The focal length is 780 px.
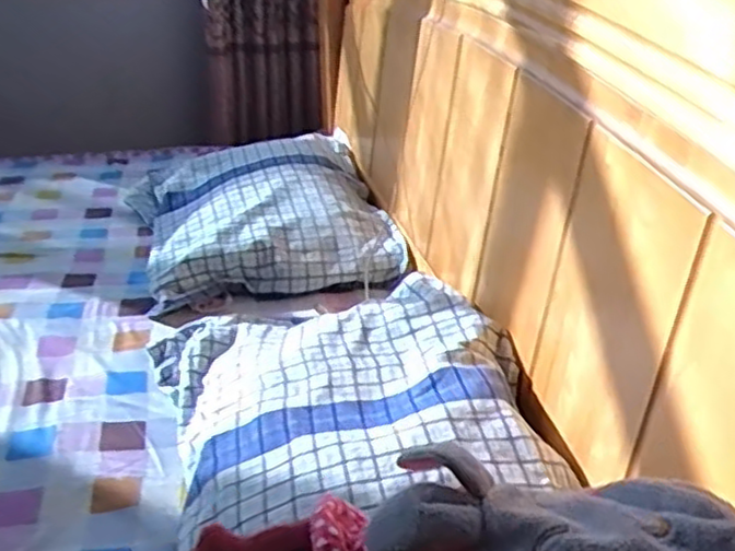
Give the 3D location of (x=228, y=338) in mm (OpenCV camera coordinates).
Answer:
(-180, 81, 1008)

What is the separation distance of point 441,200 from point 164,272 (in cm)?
43.1

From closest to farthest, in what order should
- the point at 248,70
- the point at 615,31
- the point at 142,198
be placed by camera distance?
the point at 615,31 < the point at 142,198 < the point at 248,70

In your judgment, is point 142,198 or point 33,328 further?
point 142,198

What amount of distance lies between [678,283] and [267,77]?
164.7 cm

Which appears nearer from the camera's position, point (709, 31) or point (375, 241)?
point (709, 31)

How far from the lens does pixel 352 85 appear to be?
162.8cm

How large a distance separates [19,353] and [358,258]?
50.4 centimetres

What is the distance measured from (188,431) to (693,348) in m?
0.55

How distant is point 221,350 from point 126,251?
17.57 inches

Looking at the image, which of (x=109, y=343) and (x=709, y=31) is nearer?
(x=709, y=31)

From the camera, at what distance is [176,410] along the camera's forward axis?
0.94 m

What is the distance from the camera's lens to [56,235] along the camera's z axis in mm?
1417

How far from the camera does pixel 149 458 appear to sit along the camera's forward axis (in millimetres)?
902

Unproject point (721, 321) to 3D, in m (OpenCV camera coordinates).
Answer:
(0.247, 0.032, 0.545)

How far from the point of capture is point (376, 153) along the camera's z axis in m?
1.52

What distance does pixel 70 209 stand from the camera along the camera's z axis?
148.8cm

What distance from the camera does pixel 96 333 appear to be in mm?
1132

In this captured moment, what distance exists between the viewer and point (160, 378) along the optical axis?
100.7 cm

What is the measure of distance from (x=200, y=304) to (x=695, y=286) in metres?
0.77

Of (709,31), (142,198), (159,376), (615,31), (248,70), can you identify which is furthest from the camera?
(248,70)

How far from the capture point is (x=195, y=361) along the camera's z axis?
979mm

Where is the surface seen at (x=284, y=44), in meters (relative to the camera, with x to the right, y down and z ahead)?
(-0.216, -0.604, 2.042)
